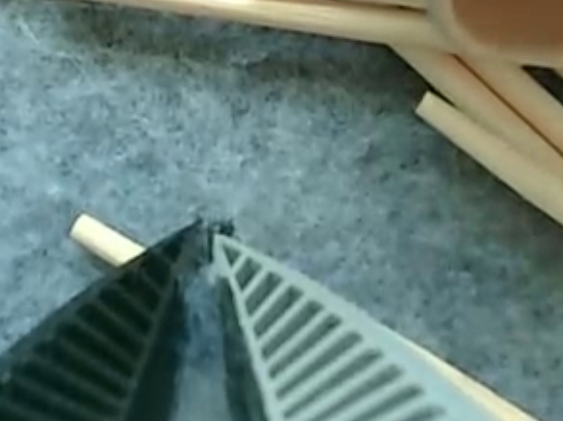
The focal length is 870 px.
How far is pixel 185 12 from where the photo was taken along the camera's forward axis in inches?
5.24

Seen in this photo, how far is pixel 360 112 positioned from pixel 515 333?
1.62 inches

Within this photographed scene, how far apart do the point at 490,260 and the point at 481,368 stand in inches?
0.64

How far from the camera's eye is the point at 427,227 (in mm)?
137

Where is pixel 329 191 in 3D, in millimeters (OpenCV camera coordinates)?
(8, -3, 138)

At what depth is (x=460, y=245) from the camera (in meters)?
0.137

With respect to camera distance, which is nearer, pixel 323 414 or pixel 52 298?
pixel 323 414

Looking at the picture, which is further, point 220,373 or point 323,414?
point 220,373

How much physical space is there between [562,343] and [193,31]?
0.075 meters

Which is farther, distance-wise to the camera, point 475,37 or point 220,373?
point 220,373

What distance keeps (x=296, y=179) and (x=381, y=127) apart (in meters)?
0.016

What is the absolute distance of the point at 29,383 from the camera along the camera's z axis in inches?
3.87

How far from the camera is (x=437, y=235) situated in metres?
0.137

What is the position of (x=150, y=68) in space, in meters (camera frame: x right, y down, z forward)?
(-0.021, -0.023, 0.139)

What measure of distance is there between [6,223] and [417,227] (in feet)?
0.215

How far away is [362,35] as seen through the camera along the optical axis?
0.431ft

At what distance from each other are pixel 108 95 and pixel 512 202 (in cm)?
6.6

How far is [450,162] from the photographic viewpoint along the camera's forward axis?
0.450 feet

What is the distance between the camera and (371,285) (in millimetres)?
138

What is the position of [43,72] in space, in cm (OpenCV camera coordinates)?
(-3.9, -2.3, 13.9)

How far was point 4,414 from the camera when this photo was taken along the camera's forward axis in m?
0.094
